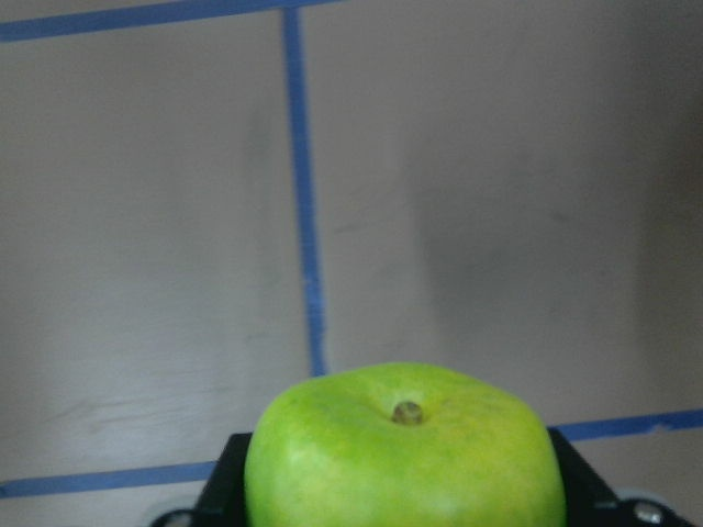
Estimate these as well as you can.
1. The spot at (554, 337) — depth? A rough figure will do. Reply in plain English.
The distance between the lens and the spot at (554, 337) is 27 cm.
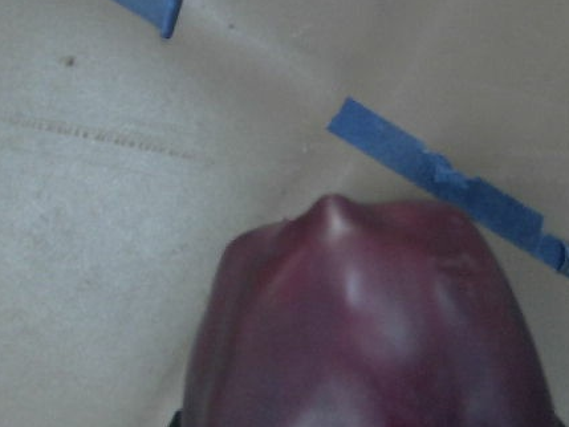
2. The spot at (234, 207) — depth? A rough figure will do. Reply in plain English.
The distance between the lens and the spot at (234, 207) is 16 cm.
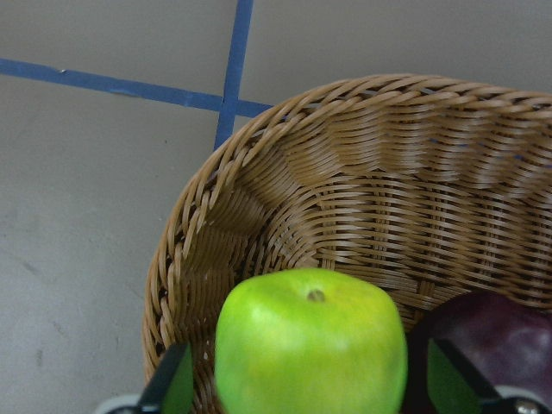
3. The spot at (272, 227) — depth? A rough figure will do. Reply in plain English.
The distance between the lens and the spot at (272, 227) is 24 cm.
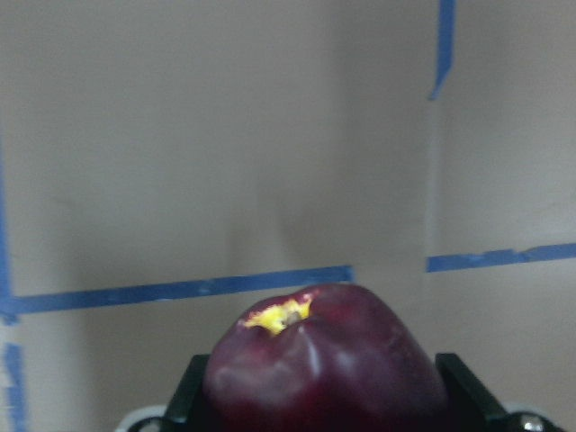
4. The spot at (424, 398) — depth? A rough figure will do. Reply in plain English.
The distance between the lens and the spot at (424, 398) is 14 cm.
